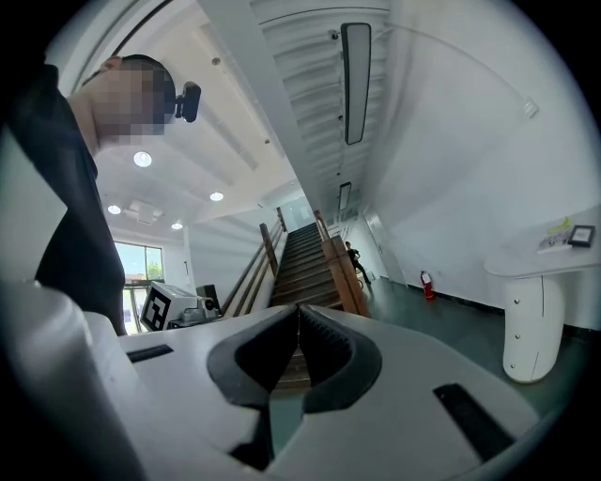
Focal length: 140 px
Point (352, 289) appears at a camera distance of 0.9 metres.
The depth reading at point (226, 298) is 1.5 metres.
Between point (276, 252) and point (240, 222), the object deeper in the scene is point (276, 252).
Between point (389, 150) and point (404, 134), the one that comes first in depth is point (404, 134).
